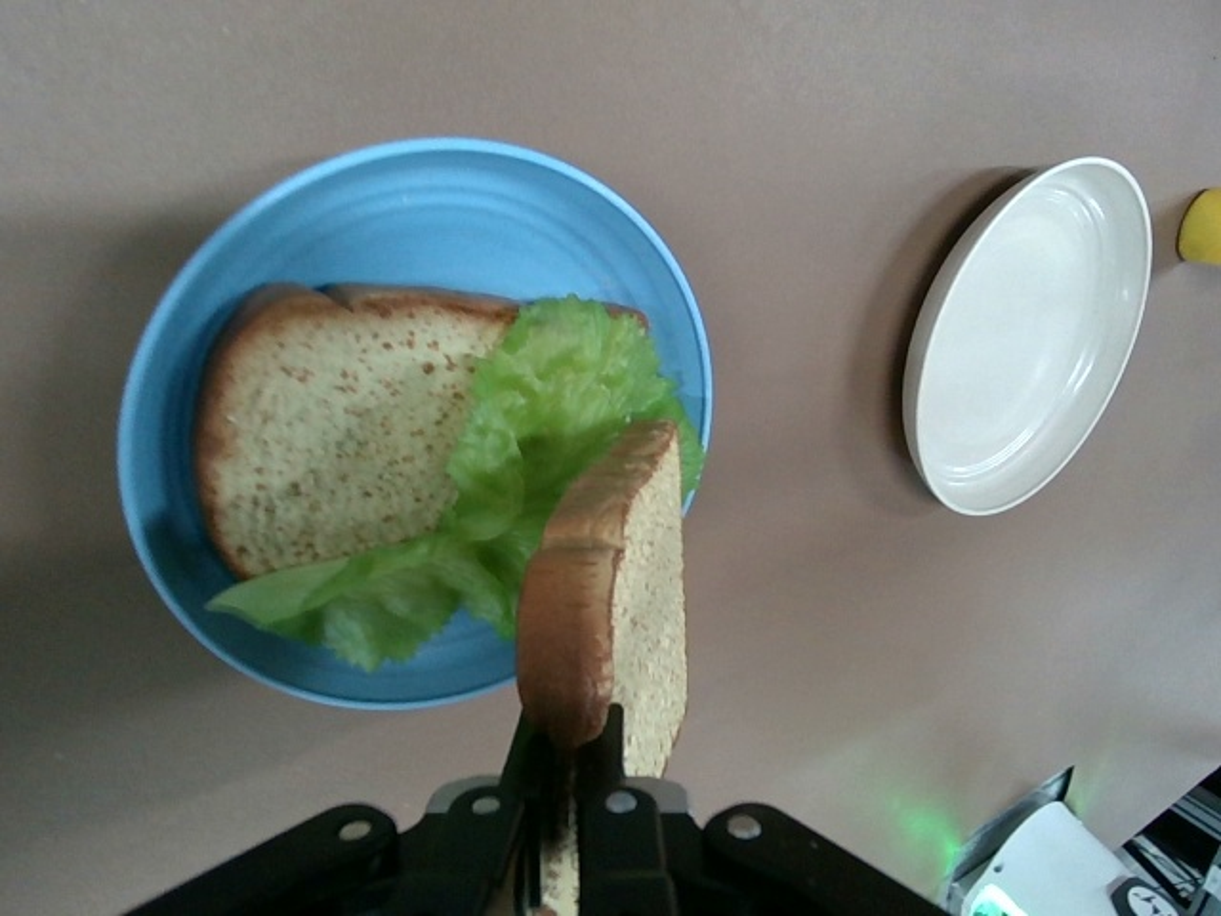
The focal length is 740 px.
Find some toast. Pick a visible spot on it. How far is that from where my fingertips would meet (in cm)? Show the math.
Where the fingertips would meet: at (570, 745), depth ≈ 16.4 cm
Toast: at (332, 390), depth ≈ 22.7 cm
Ahead = object depth - fingertip depth = 22.7 - 16.4 = 6.3 cm
Right of the fingertips ≈ -7.7 cm
Down from the fingertips ≈ -8.6 cm
Distance = √(ahead² + right² + down²) = √(6.3² + (-7.7)² + (-8.6)²) = 13.2 cm
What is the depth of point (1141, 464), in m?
0.599
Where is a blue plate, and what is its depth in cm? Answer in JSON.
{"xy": [460, 214], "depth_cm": 23.7}
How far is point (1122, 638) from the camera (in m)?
0.729
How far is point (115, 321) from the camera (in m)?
0.209
